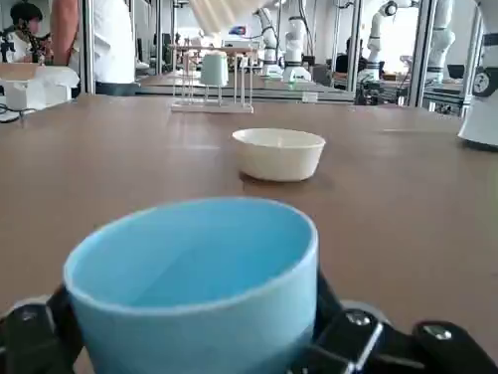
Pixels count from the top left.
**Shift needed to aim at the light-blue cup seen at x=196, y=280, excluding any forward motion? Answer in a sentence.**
To center the light-blue cup seen at x=196, y=280 on the tool axis, the gripper moves 0.2 centimeters left and 0.2 centimeters down.

